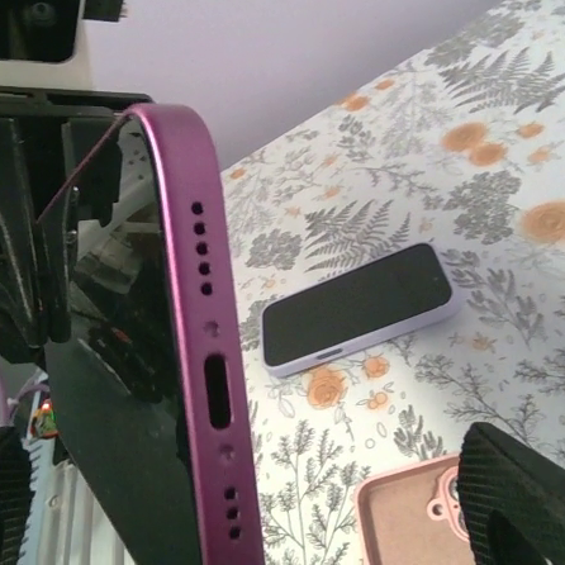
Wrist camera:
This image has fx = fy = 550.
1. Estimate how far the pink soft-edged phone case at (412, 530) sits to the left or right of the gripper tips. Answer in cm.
Approximately 8.8 centimetres right.
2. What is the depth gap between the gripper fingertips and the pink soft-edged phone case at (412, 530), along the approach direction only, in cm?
13.1 centimetres from the fingertips.
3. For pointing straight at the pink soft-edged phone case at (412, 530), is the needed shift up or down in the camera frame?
Head down to aim at the pink soft-edged phone case at (412, 530).
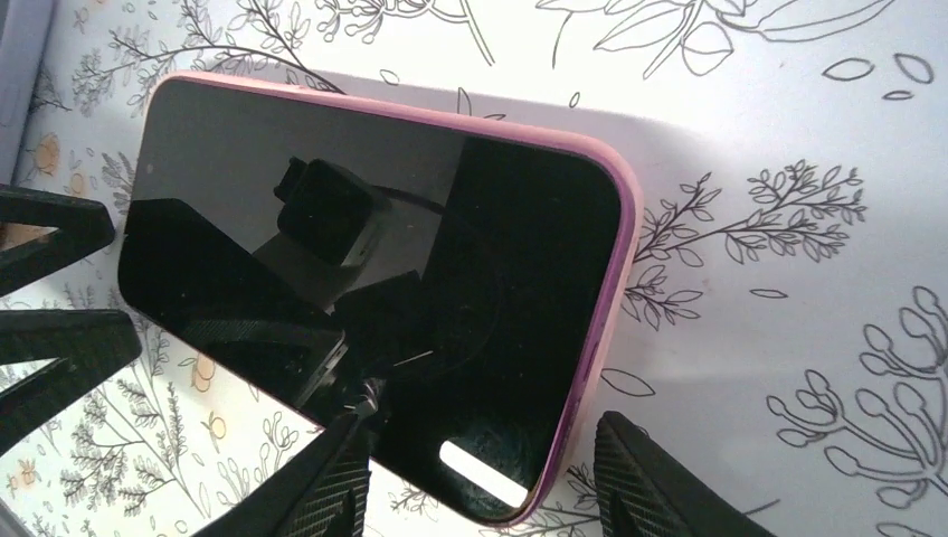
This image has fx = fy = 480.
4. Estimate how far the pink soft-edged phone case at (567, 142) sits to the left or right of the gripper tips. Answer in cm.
Approximately 1.4 centimetres right.
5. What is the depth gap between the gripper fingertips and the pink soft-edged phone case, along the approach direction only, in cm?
1.8 centimetres from the fingertips.
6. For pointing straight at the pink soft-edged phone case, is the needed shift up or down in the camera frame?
Head up to aim at the pink soft-edged phone case.
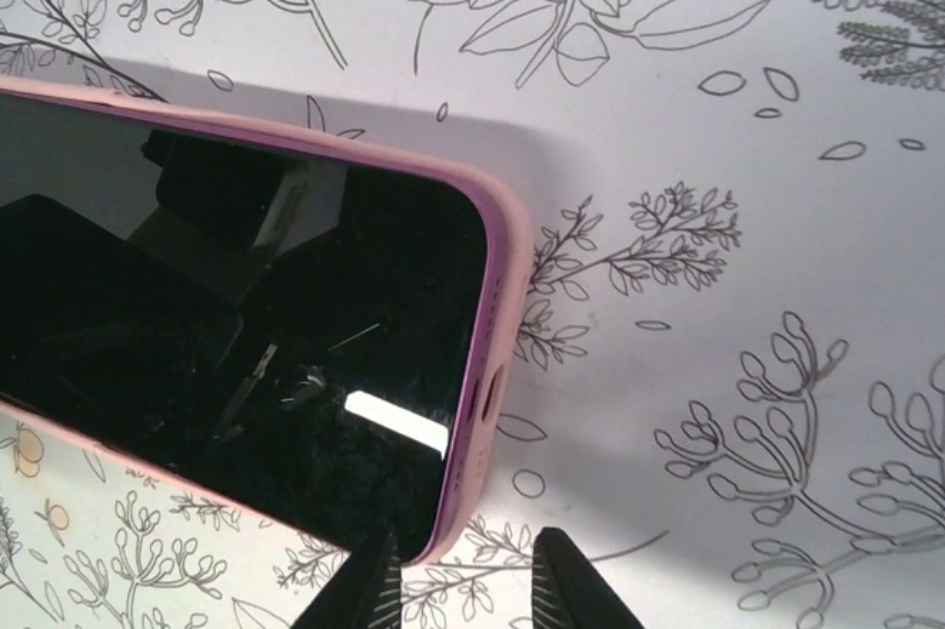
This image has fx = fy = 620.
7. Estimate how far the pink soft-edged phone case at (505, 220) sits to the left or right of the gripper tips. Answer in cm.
Approximately 0.5 centimetres right.
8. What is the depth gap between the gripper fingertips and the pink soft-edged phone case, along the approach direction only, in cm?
3.2 centimetres from the fingertips.
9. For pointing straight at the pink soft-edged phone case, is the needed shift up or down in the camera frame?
Head up to aim at the pink soft-edged phone case.
